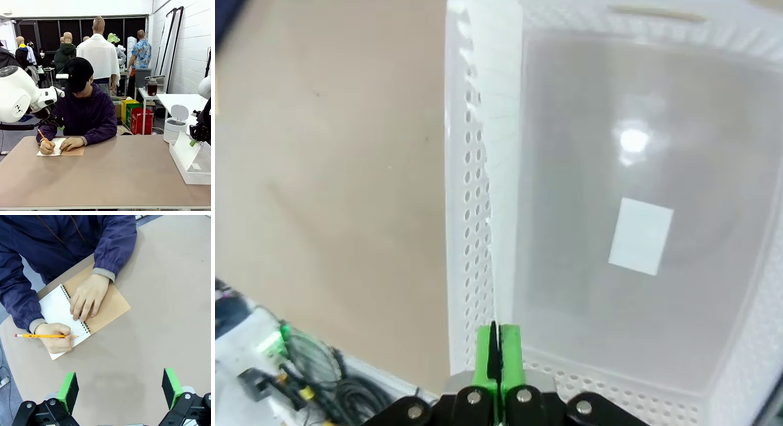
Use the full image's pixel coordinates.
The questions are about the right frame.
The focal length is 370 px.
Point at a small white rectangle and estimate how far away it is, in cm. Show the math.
Position in the image: (641, 236)
Edge pixels: (615, 230), (665, 243)
Apparent span = sqrt((665 - 615)^2 + (243 - 230)^2) = 52 px
Actual span: about 3.6 cm
Distance from the camera = focal length * actual span / apparent span = 370 * 3.6 / 52 = 25.6 cm
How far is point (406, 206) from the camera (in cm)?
32.5
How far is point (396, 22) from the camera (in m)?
0.261
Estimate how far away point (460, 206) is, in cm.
21.6
